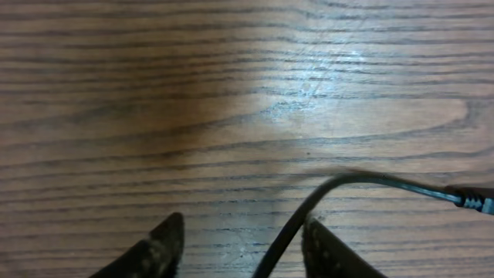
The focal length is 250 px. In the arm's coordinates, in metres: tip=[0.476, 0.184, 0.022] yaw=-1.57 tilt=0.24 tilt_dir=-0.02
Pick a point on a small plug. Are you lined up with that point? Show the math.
Small plug: at (477, 197)
Spot straight below the gripper: (245, 198)
Error right in the picture ≈ 0.113 m
Error up in the picture ≈ 0.002 m
Picture right, in the arm's axes = (cos(yaw), sin(yaw)) = (cos(-1.57), sin(-1.57)) = (0.001, -1.000)
Picture up, in the arm's axes = (-sin(yaw), cos(yaw)) = (1.000, 0.001)
Move = error right * picture right + error up * picture up = 0.113 * (0.001, -1.000) + 0.002 * (1.000, 0.001) = (0.002, -0.113) m
Target = tip + move = (0.476, 0.184) + (0.002, -0.113) = (0.478, 0.071) m
Distance to move = sqrt(0.002^2 + (-0.113)^2) = 0.113 m
Lined up (within 0.02 m)? 0.113 >= 0.02, so no
